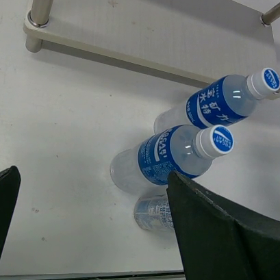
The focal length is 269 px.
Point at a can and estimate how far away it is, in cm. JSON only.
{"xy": [153, 213], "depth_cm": 37.4}
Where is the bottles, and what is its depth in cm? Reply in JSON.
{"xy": [172, 156], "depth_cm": 28.4}
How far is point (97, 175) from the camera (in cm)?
42.1
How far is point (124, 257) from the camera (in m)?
0.405
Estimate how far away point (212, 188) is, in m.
0.493
